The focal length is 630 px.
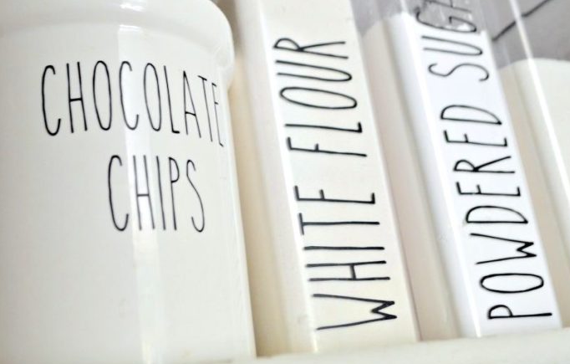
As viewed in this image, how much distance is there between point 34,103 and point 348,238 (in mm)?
179

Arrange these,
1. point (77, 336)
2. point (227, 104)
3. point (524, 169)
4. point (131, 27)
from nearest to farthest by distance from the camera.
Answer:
1. point (77, 336)
2. point (131, 27)
3. point (227, 104)
4. point (524, 169)

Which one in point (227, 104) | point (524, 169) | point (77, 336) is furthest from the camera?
point (524, 169)

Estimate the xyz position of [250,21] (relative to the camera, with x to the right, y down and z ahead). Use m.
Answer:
(-0.02, -0.10, 0.39)

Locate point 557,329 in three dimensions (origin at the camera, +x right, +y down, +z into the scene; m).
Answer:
(0.16, 0.09, 0.36)

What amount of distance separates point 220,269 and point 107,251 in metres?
0.06

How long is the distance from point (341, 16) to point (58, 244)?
238 millimetres

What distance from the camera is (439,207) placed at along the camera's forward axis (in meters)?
0.39

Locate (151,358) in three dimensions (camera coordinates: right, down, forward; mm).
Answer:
(-57, 76, 271)

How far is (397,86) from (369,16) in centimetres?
6

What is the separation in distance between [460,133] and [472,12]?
112 millimetres

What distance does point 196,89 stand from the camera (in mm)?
335

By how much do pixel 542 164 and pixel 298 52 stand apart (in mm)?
208

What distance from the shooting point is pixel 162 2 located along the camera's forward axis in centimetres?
32

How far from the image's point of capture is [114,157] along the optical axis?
0.97ft

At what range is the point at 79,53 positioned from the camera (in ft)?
1.02

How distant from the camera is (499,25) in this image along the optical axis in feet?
1.69

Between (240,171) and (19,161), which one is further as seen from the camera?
(240,171)

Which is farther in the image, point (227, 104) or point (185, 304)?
point (227, 104)

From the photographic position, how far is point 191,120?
0.33 m

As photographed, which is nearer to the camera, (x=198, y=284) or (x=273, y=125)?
(x=198, y=284)

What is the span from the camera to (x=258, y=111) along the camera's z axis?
14.8 inches

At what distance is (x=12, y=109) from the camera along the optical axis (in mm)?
303
